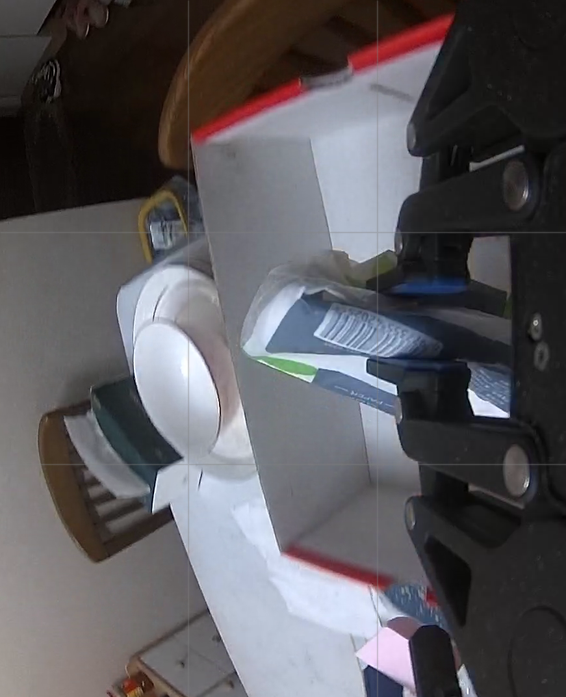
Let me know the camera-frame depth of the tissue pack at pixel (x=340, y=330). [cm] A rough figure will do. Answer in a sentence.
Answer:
Looking through the camera, the tissue pack at pixel (x=340, y=330) is about 12 cm away.
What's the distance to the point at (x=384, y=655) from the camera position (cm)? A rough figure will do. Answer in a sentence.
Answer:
The point at (x=384, y=655) is at a depth of 19 cm.
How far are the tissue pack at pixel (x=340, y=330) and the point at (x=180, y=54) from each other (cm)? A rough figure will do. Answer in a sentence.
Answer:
The actual distance between the tissue pack at pixel (x=340, y=330) and the point at (x=180, y=54) is close to 174 cm.
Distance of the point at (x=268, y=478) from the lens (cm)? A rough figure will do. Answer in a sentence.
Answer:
From the viewpoint of this photo, the point at (x=268, y=478) is 31 cm away.
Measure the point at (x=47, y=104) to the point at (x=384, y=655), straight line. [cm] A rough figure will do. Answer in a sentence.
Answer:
A straight line from the point at (x=47, y=104) to the point at (x=384, y=655) would be 287 cm long.
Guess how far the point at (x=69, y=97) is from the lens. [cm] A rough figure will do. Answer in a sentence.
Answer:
Along the camera's viewing axis, the point at (x=69, y=97) is 208 cm out.
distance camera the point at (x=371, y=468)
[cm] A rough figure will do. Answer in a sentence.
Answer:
As far as I can tell, the point at (x=371, y=468) is 38 cm from the camera.
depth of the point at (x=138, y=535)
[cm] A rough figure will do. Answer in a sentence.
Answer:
The point at (x=138, y=535) appears at a camera distance of 125 cm.
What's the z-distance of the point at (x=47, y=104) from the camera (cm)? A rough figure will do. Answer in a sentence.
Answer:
From the lens, the point at (x=47, y=104) is about 223 cm away.
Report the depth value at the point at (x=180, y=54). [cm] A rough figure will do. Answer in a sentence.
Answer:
The point at (x=180, y=54) appears at a camera distance of 147 cm.
